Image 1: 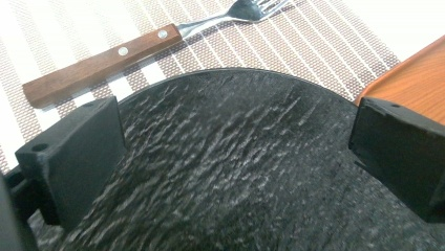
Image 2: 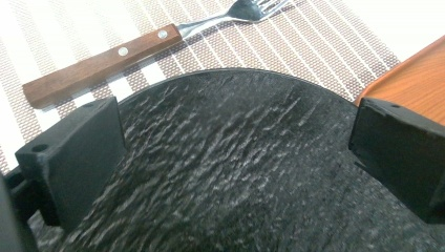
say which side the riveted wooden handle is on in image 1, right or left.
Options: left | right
left
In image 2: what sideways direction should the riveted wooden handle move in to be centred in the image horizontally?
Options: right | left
right
